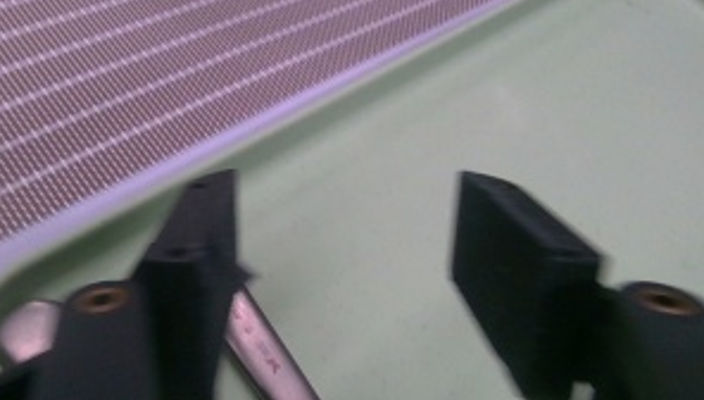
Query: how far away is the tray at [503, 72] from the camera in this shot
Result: 21.6 centimetres
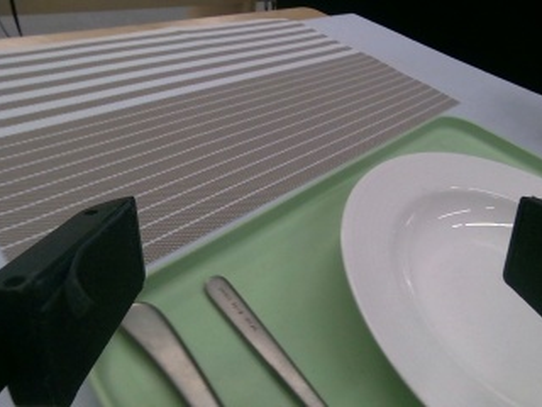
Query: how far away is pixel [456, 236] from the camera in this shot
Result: 24.9 centimetres
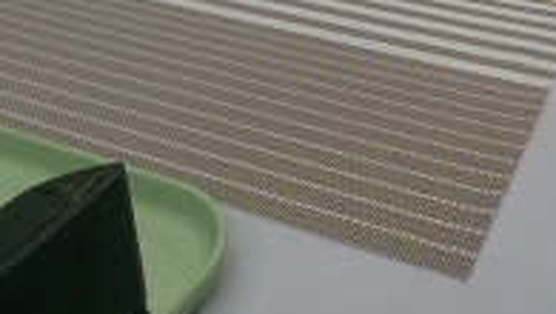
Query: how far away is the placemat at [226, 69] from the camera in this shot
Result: 33.4 centimetres
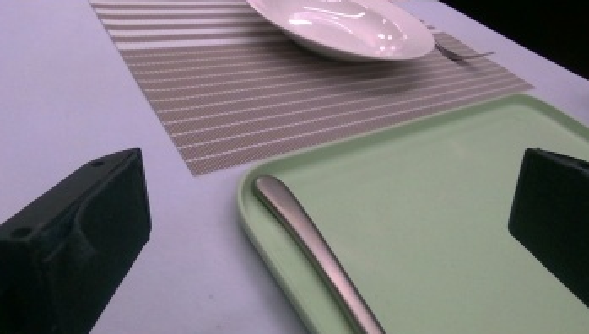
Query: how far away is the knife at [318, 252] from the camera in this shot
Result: 18.4 centimetres
